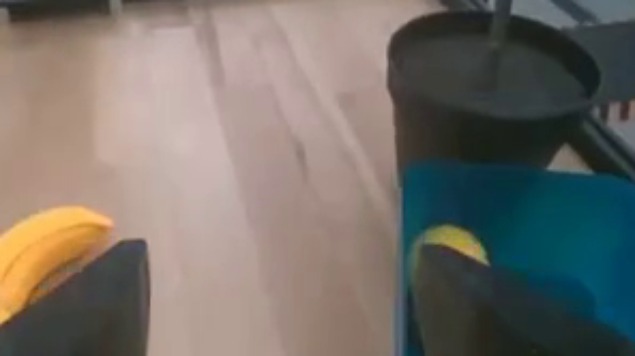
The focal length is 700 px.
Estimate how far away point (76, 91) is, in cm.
57.5
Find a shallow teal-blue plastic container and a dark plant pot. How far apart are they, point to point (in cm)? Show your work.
Shallow teal-blue plastic container: at (565, 228), depth: about 39.6 cm
Dark plant pot: at (488, 110), depth: about 37.0 cm
Gap across the image: about 8.5 cm
Depth gap = 39.6 - 37.0 = 2.6 cm
Straight-line distance = sqrt(gap across the image^2 + depth gap^2) = sqrt(8.5^2 + 2.6^2) = 8.9 cm
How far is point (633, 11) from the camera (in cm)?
234.7
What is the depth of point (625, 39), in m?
2.212
